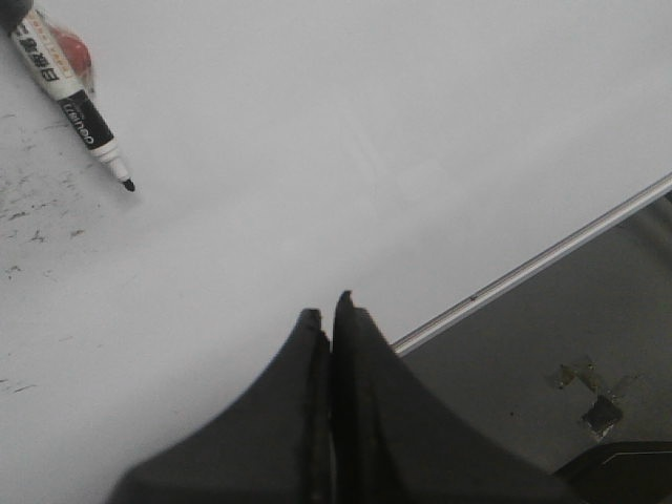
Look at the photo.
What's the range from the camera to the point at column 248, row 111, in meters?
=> approx. 0.309 meters
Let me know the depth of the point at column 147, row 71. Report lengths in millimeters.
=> approx. 281 millimeters
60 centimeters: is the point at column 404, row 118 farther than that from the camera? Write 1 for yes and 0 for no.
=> 0
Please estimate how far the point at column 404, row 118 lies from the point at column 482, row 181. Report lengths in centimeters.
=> approx. 8.7 centimeters
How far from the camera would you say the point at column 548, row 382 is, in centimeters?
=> approx. 105.8 centimeters
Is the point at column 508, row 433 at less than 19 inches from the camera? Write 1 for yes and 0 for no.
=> 0
